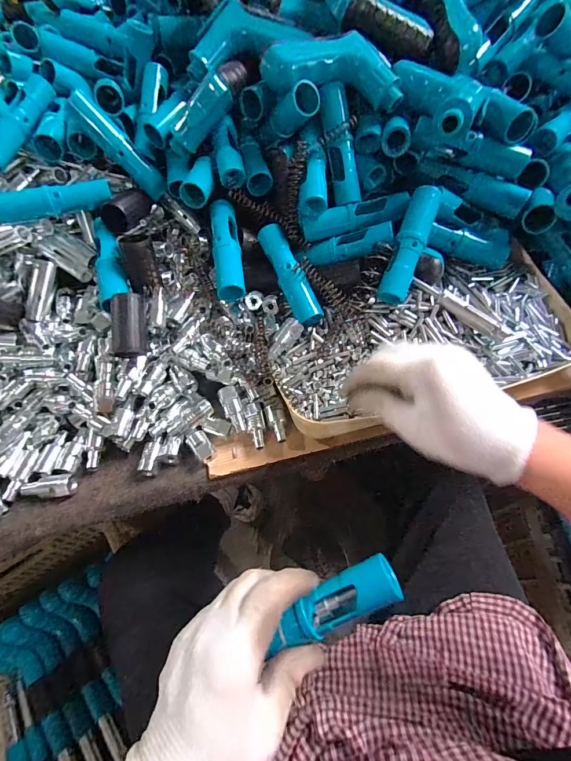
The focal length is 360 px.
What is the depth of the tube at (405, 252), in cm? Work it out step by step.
Edge pixels: (430, 185), (389, 303)
True size: about 12.9 cm
Size in the image = sqrt((430 - 389)^2 + (303 - 185)^2) = 125 px
Distance from the camera = focal length * true size / size in the image = 360 * 12.9 / 125 = 37.2 cm
